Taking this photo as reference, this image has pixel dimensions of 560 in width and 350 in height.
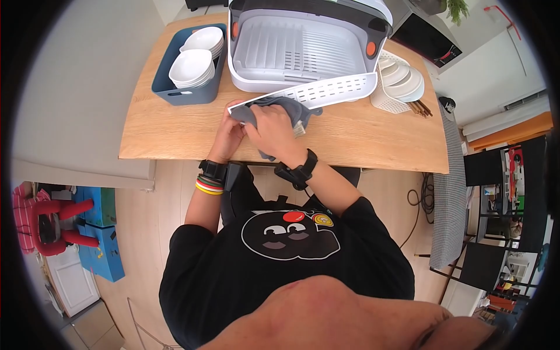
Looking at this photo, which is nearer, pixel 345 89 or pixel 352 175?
pixel 345 89

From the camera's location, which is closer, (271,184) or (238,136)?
(238,136)

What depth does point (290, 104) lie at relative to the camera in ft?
1.162

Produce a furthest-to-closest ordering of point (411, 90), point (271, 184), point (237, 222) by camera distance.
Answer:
point (271, 184), point (411, 90), point (237, 222)

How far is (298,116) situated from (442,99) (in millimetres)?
1658

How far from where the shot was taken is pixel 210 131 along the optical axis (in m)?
0.410

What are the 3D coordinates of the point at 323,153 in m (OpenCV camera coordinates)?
(0.093, -0.053, 0.436)

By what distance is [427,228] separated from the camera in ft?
4.573

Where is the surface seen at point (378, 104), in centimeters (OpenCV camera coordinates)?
(27.6, -21.2, 45.7)

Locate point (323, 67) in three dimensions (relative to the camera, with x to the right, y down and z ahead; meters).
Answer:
(0.105, -0.304, 0.435)

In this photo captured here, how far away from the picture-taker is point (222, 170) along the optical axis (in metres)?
0.381

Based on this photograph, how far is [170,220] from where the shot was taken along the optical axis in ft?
3.741

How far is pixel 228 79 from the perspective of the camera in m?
0.437

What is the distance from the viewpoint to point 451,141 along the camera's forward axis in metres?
0.953

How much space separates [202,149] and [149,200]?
1.167 m

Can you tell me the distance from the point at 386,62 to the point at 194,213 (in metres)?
0.668

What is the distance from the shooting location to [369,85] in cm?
38.4

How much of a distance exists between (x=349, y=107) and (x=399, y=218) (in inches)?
54.59

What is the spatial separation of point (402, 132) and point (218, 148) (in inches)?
21.40

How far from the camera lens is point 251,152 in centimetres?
42.6

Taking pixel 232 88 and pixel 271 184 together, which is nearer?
pixel 232 88

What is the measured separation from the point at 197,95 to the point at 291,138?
24.9cm

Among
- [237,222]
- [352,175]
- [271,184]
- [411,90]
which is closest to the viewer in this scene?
[237,222]
